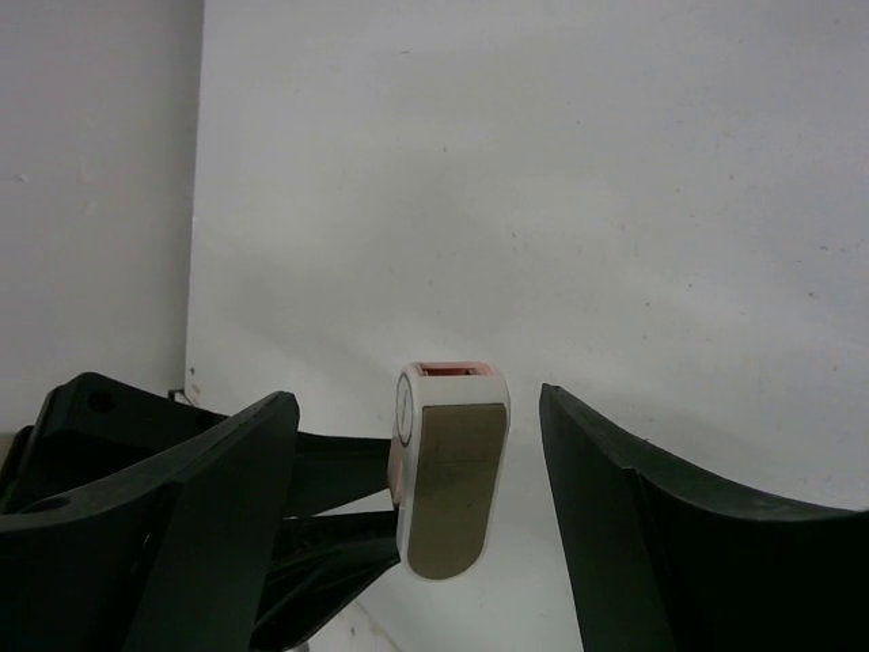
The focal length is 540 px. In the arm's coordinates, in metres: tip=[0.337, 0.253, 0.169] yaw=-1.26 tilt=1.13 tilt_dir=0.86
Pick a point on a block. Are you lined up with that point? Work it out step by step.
Block: at (451, 476)
Spot straight below the gripper: (418, 399)
Offset right in the picture ≈ 0.007 m
Offset up in the picture ≈ -0.021 m
Picture right, in the arm's axes = (cos(yaw), sin(yaw)) = (cos(-1.26), sin(-1.26)) = (0.306, -0.952)
Picture up, in the arm's axes = (-sin(yaw), cos(yaw)) = (0.952, 0.306)
Move = offset right × picture right + offset up × picture up = 0.007 × (0.306, -0.952) + (-0.021) × (0.952, 0.306) = (-0.018, -0.013) m
New position = tip + move = (0.337, 0.253) + (-0.018, -0.013) = (0.319, 0.240) m
Length of the move = √((-0.018)² + (-0.013)²) = 0.022 m
Lined up (within 0.02 m)? 0.022 ≥ 0.02, so no
